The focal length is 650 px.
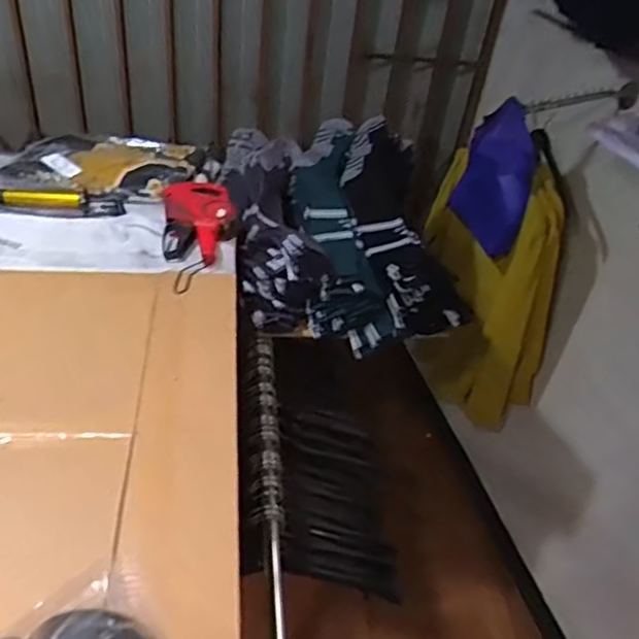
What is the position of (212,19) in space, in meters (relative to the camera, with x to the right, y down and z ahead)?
(-0.322, -0.908, 1.967)

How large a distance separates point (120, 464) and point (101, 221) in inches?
22.30

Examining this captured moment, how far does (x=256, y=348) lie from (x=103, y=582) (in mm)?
568

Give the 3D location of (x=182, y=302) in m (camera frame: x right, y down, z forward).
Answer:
(-0.209, -0.026, 0.996)

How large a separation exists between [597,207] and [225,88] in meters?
1.197

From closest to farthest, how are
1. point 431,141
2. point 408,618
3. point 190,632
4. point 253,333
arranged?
point 190,632, point 253,333, point 408,618, point 431,141

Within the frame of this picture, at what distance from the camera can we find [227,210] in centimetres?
116.0

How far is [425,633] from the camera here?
1557 mm

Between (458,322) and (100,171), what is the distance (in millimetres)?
755

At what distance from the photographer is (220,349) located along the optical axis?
911 mm

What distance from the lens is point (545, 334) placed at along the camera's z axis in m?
1.552

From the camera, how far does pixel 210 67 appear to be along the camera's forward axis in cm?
201.1

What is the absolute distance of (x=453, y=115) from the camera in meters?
2.124

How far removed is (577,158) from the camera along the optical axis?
157.6cm

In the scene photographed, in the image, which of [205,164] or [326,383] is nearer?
[326,383]

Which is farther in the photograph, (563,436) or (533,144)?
(563,436)

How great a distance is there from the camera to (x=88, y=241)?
44.27 inches

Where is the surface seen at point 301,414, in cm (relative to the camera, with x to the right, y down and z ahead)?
(-3.2, 16.9, 115.6)

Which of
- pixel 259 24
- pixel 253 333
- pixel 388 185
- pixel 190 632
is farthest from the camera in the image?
pixel 259 24

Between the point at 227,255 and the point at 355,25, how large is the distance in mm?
1220

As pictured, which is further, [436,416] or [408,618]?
[436,416]

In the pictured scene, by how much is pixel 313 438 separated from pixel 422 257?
40.4 cm

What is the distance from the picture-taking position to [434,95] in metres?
2.145
